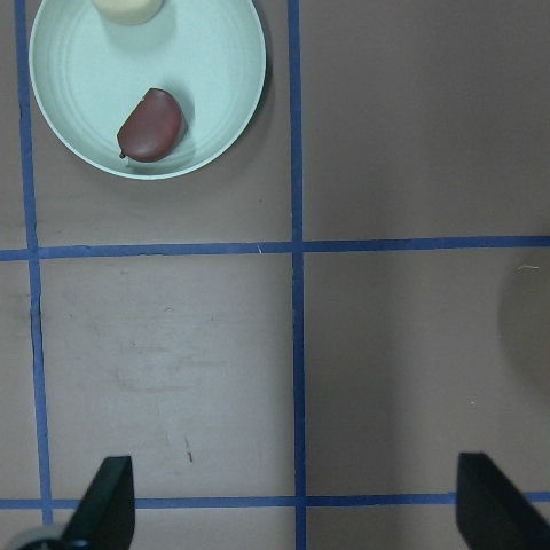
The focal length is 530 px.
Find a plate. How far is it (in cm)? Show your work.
Pixel: (93, 65)
Edges: (33, 89), (261, 89)
Size in the image = 261 - 33 = 228 px
Actual size ≈ 19.3 cm
Depth = focal length × actual size / size in the image = 530 × 19.3 / 228 = 44.9 cm
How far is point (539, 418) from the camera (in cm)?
48.7
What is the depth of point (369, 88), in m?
0.466
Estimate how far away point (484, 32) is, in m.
0.461
